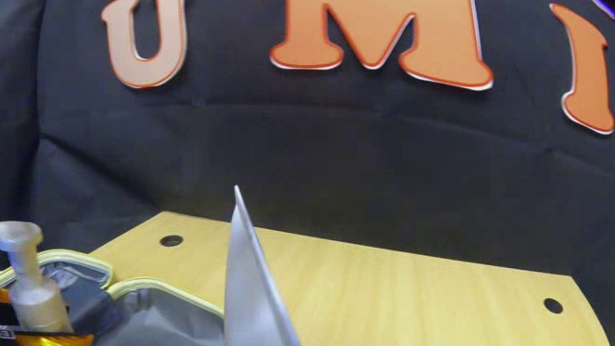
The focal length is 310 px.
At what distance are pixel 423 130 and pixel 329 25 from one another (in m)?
0.25

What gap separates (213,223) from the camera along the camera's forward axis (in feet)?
2.32

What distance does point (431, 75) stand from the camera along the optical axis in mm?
442

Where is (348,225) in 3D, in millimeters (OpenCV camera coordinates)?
(87, 122, 616)

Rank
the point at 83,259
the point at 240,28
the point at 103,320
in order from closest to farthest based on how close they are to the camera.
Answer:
the point at 103,320
the point at 83,259
the point at 240,28

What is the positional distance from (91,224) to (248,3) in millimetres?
779

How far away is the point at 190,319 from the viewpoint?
0.32 meters

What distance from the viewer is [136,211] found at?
2.416ft

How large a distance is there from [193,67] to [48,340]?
0.58m

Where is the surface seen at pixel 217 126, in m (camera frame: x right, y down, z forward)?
(-0.179, -0.113, 0.593)

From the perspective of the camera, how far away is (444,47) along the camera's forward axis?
416 millimetres

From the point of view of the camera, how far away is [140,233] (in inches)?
24.79

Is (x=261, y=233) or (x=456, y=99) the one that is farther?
(x=261, y=233)

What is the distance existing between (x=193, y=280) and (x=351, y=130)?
0.41m

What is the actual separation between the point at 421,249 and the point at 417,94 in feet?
1.18

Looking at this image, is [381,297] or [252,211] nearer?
[381,297]

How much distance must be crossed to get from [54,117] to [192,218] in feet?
1.91

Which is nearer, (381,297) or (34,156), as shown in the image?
(381,297)

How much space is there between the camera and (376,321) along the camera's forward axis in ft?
1.31

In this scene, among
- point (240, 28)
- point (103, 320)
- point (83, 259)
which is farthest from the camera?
point (240, 28)

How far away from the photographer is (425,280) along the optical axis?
0.51m

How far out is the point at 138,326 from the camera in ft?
1.03

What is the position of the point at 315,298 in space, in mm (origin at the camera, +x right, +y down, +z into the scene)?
(19, 228, 448)
